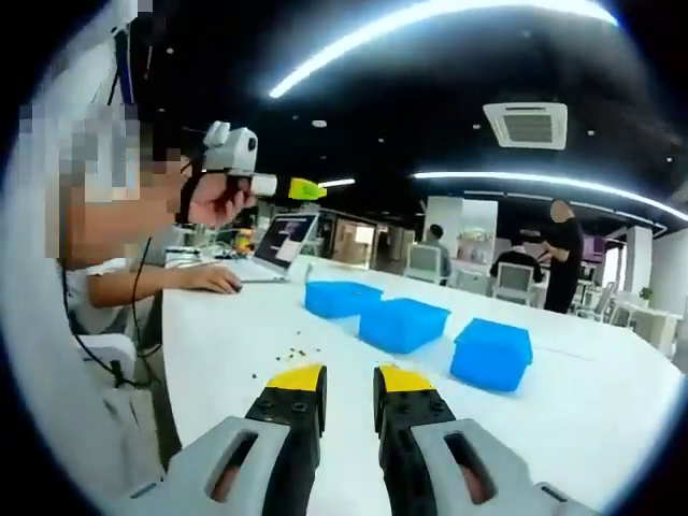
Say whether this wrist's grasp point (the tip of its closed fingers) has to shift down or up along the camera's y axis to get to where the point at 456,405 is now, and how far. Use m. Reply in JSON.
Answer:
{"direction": "down", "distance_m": 0.110}

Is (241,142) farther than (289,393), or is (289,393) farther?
(241,142)

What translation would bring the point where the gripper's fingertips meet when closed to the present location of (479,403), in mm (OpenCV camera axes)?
(143, 115, 69)

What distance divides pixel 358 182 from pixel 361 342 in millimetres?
5031

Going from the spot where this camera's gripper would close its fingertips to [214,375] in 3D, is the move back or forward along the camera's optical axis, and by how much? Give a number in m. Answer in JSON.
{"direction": "forward", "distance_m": 0.068}

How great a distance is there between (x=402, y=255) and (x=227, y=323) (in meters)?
4.61

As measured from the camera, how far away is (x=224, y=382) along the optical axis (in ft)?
0.62

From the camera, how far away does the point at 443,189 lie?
15.003 ft

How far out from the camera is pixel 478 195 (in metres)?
4.30

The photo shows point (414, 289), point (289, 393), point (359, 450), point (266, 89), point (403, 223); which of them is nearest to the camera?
point (289, 393)

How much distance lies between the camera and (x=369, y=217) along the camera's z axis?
499.6cm

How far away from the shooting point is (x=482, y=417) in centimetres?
17.1

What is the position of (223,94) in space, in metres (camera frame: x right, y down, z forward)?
(-1.745, -2.287, 2.117)

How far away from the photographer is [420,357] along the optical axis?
1.067ft

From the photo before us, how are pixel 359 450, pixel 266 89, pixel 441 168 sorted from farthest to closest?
1. pixel 441 168
2. pixel 266 89
3. pixel 359 450

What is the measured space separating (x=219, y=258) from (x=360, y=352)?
902mm

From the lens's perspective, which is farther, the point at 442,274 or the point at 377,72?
the point at 442,274

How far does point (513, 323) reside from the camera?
54.0 centimetres

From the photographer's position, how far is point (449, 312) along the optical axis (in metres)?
0.42

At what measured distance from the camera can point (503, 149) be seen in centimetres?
234.5

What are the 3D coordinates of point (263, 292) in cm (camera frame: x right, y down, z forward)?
(-22.9, 8.7, 57.0)

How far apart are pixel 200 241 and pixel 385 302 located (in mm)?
1241

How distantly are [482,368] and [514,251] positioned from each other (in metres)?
2.56

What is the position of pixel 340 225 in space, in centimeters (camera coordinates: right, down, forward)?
(-22.6, -80.9, 519.0)

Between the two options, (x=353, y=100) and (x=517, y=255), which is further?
(x=353, y=100)

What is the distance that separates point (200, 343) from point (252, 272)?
0.52 metres

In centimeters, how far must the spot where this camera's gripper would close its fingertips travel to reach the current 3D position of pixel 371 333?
25.9
